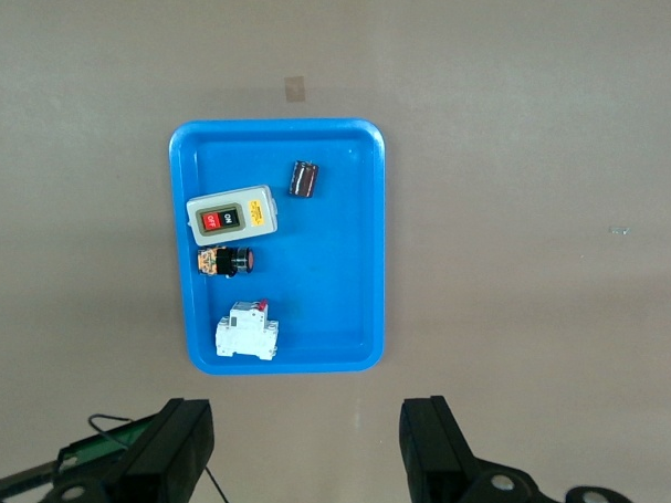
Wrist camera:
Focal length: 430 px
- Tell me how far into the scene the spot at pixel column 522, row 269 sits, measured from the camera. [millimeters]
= 593
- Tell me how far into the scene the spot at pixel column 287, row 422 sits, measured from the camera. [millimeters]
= 630
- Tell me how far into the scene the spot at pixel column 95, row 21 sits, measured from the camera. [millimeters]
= 513
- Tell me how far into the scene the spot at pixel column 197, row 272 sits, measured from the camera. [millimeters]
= 557
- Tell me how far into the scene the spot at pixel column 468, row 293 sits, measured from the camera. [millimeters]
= 598
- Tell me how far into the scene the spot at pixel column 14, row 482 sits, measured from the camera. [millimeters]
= 375
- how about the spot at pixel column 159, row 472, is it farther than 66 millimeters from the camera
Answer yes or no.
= Yes.
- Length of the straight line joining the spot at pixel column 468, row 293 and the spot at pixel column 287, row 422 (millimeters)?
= 324
